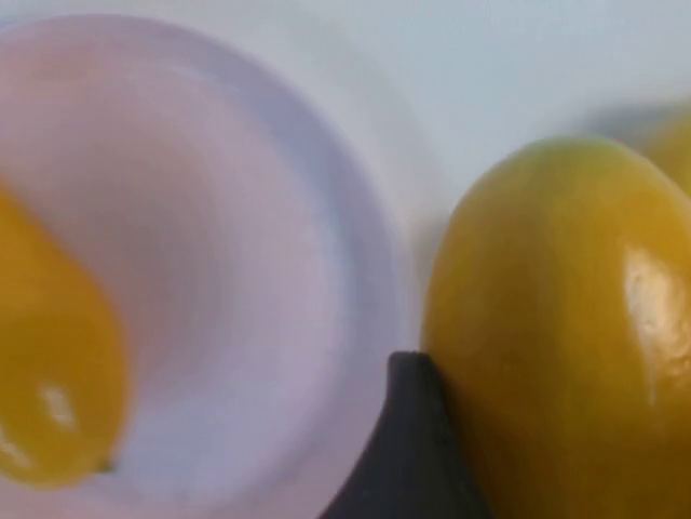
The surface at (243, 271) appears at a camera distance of 23.7cm.
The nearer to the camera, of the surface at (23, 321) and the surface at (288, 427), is the surface at (23, 321).
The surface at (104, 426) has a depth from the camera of 22.5cm.
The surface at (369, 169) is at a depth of 23.6cm.
